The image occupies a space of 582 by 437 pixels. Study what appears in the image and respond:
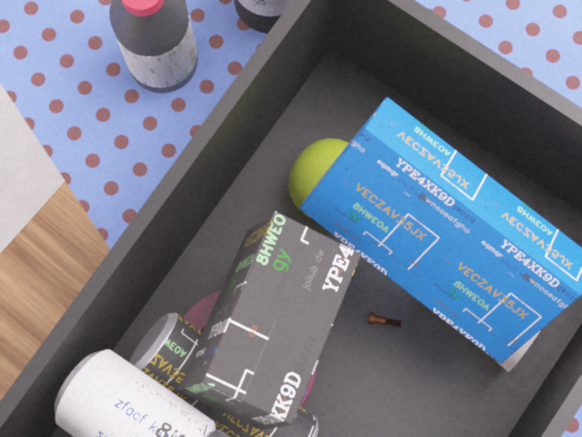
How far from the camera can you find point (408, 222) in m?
0.880

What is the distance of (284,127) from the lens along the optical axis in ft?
3.425

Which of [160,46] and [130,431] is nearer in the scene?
[130,431]

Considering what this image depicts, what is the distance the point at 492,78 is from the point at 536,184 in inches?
6.41

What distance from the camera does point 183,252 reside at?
102.5cm

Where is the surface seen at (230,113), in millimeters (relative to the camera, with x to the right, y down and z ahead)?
(-40, -69, 878)

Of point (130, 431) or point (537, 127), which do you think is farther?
point (537, 127)

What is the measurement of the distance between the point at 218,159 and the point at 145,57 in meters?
0.099

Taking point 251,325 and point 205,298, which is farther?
point 205,298

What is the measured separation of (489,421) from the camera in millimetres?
998

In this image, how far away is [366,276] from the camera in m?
1.020

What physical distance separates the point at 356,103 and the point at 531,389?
257mm

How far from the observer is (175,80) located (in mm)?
1031

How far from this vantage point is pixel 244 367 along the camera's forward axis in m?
0.847

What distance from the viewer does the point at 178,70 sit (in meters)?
1.014

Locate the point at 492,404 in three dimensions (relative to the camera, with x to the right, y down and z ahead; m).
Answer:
(0.151, 0.139, 1.000)

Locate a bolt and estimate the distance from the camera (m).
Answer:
(383,320), 1.006 m

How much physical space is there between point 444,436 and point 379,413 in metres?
0.051
